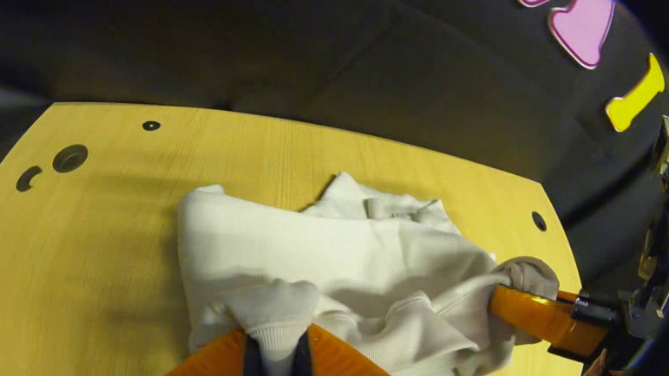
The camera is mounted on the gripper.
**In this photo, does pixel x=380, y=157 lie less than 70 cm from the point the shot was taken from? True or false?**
True

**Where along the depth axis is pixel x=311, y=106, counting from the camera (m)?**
0.353 m

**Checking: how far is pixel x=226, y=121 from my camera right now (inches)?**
14.5 in

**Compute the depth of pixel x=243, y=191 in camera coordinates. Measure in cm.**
31.0 cm

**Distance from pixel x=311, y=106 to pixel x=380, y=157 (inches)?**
5.4 in

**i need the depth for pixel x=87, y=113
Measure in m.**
0.291 m

